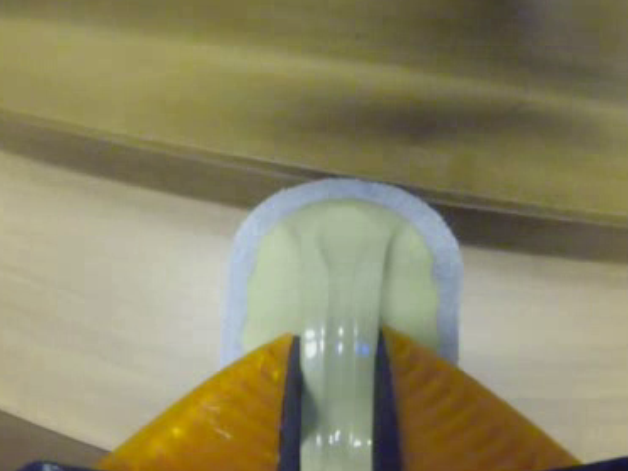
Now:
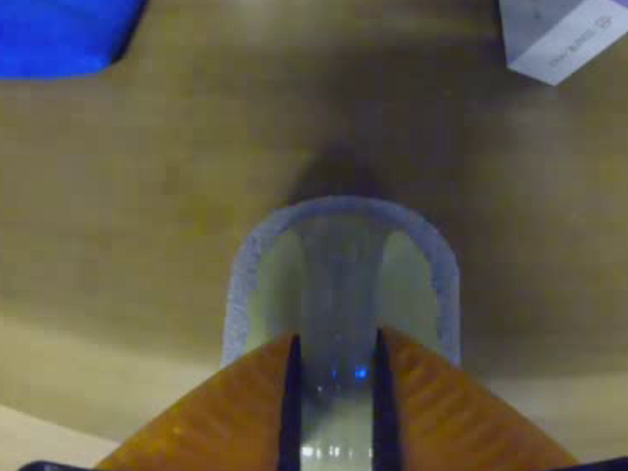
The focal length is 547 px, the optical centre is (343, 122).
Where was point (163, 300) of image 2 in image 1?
[176, 1]
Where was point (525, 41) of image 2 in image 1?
out of view
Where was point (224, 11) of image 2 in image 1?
out of view
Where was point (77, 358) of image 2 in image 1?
[73, 53]
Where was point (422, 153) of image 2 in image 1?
out of view
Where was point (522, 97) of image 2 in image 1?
out of view
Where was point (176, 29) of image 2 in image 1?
out of view
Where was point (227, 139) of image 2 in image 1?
out of view
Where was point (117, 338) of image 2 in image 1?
[121, 32]
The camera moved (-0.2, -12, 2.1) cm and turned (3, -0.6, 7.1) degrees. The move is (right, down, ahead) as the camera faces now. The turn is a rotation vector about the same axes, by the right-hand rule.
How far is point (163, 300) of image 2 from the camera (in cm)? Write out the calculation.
In image 1: (176, 1)
Lens distortion: too large to triangulate
Estimated depth: about 20.0 cm
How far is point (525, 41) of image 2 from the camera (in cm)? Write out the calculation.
In image 1: out of view, so can't triangulate
Estimated depth: about 22.7 cm
